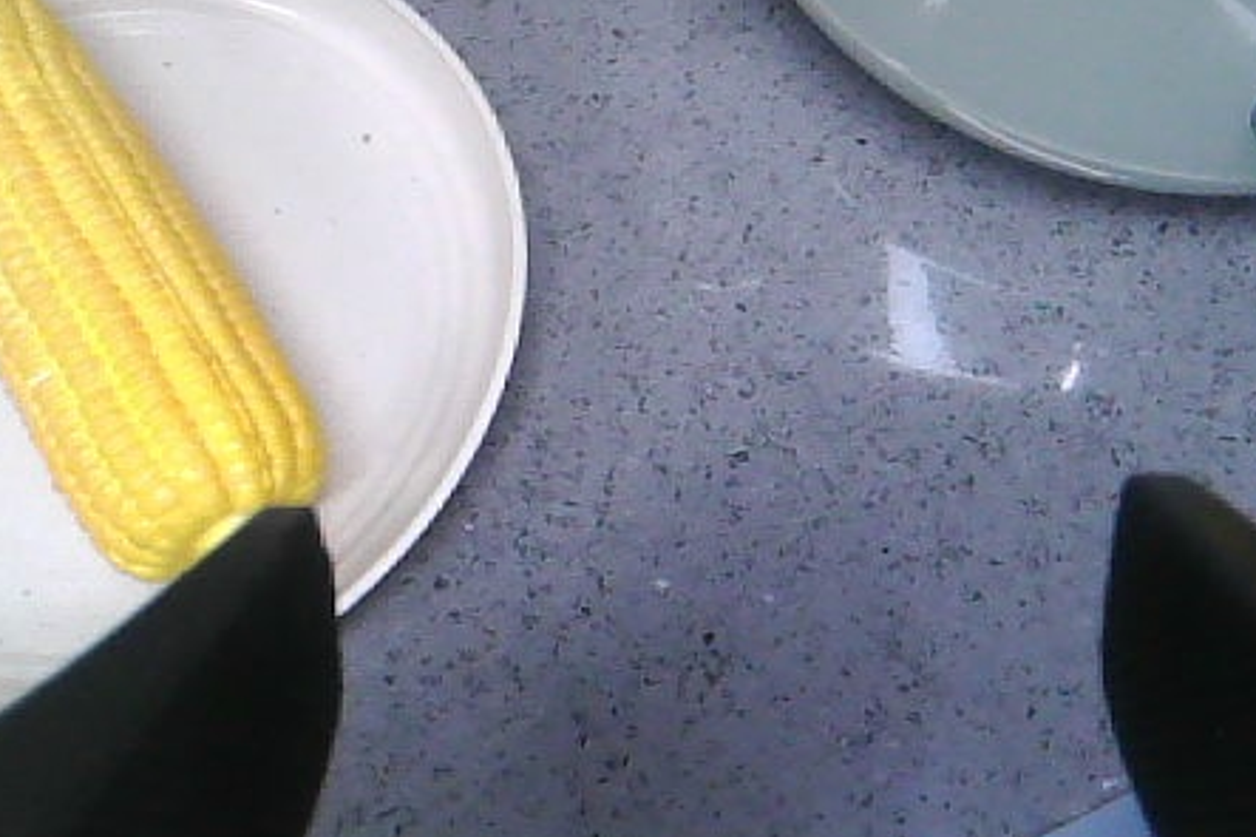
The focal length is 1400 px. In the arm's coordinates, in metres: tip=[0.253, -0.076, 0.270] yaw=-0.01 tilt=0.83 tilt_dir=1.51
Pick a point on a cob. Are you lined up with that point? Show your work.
Cob: at (168, 415)
Spot straight below the gripper: (646, 772)
Offset right in the image ≈ -0.097 m
Offset up in the image ≈ 0.059 m
Image right, in the arm's axes = (cos(yaw), sin(yaw)) = (cos(-0.01), sin(-0.01)) = (1.000, -0.010)
Image up, in the arm's axes = (-sin(yaw), cos(yaw)) = (0.010, 1.000)
Move = offset right × image right + offset up × image up = -0.097 × (1.000, -0.010) + 0.059 × (0.010, 1.000) = (-0.096, 0.060) m
Target = tip + move = (0.253, -0.076) + (-0.096, 0.060) = (0.157, -0.016) m
Distance to move = √((-0.096)² + 0.060²) = 0.113 m
Lined up (within 0.02 m)? 0.113 ≥ 0.02, so no
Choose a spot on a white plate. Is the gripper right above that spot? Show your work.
White plate: at (333, 134)
Spot straight below the gripper: (646, 772)
Offset right in the image ≈ -0.082 m
Offset up in the image ≈ 0.147 m
Image right, in the arm's axes = (cos(yaw), sin(yaw)) = (cos(-0.01), sin(-0.01)) = (1.000, -0.010)
Image up, in the arm's axes = (-sin(yaw), cos(yaw)) = (0.010, 1.000)
Move = offset right × image right + offset up × image up = -0.082 × (1.000, -0.010) + 0.147 × (0.010, 1.000) = (-0.081, 0.148) m
Target = tip + move = (0.253, -0.076) + (-0.081, 0.148) = (0.172, 0.072) m
Distance to move = √((-0.081)² + 0.148²) = 0.169 m
Lined up (within 0.02 m)? 0.169 ≥ 0.02, so no
